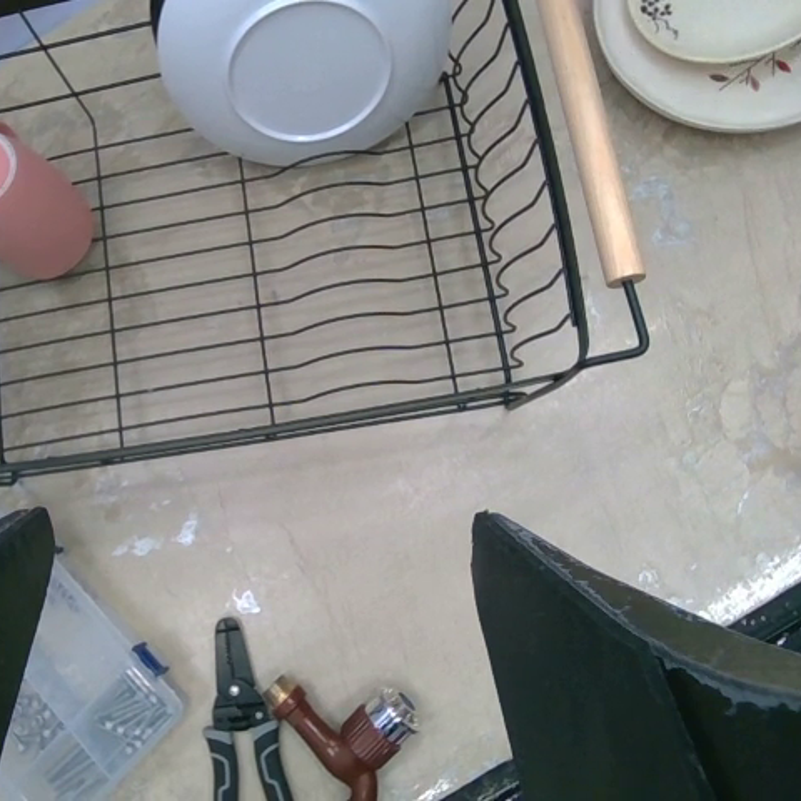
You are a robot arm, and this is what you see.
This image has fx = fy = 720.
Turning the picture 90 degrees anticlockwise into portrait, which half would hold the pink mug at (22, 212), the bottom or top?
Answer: Bottom
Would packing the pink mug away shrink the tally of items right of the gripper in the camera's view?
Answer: No
